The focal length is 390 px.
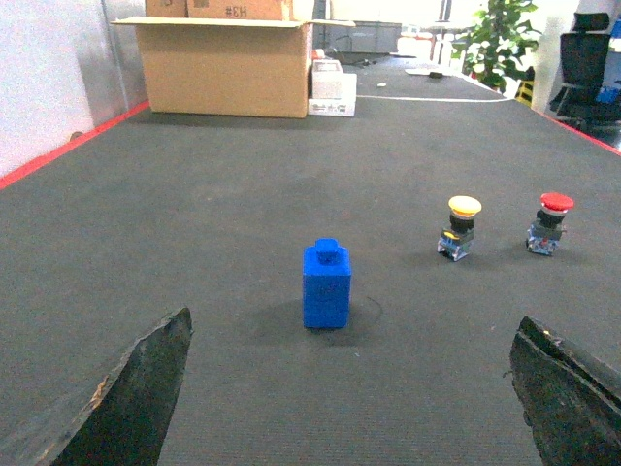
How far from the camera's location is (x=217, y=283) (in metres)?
0.470

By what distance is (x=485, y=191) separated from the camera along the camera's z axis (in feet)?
2.400

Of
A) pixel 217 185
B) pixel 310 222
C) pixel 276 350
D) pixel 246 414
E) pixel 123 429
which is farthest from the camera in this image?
pixel 217 185

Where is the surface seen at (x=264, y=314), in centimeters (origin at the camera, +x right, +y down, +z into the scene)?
(-6.0, 7.8, 42.7)

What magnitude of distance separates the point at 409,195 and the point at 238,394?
18.96 inches

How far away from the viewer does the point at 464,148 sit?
957mm

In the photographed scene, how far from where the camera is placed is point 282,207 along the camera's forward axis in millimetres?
651

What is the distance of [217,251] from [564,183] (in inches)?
27.14

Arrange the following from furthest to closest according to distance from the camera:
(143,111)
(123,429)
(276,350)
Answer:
(143,111) → (276,350) → (123,429)

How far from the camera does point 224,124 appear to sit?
105.9cm

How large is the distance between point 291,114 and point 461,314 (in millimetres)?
862

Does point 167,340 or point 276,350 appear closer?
point 167,340

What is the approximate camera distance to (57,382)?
1.138 ft

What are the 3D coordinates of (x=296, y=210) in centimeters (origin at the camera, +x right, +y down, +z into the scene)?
(-3.8, -5.3, 64.4)

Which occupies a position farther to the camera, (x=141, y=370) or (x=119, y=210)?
(x=119, y=210)

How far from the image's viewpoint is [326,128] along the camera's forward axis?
1.062 m

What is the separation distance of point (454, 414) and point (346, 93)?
1.146 metres

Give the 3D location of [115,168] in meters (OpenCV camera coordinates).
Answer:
(-0.411, -0.150, 0.790)

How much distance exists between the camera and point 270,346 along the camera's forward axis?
388 mm

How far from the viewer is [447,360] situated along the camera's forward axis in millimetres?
377

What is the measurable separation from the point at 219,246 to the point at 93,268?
0.158m

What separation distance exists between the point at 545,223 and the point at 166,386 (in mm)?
551

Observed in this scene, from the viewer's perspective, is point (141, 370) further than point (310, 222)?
No
